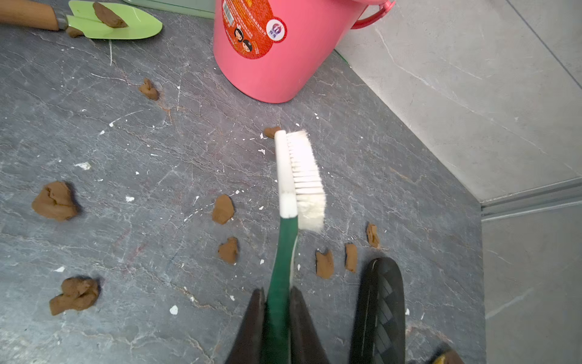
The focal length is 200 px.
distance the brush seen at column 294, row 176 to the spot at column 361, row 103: 410 mm
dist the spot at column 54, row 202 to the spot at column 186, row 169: 112 mm
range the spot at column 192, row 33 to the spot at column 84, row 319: 359 mm
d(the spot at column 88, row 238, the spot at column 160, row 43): 253 mm
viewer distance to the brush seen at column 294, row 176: 131 mm
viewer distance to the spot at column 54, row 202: 175 mm
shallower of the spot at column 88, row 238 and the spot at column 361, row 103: the spot at column 88, row 238
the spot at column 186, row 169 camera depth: 244 mm
